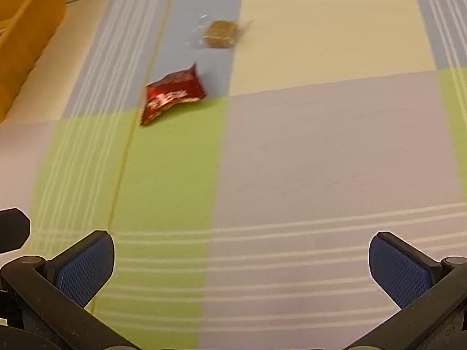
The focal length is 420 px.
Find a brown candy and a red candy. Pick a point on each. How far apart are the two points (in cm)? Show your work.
Brown candy: pixel (219, 33), depth ≈ 31.8 cm
Red candy: pixel (174, 95), depth ≈ 29.0 cm
Difference across the image ≈ 5.9 cm
Depth difference = 31.8 − 29.0 = 2.8 cm
Distance = √(difference across the image² + depth difference²) = √(5.9² + 2.8²) = 6.5 cm
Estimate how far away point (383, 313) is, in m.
0.189
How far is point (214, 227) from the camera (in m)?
0.241
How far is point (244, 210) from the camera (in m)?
0.243
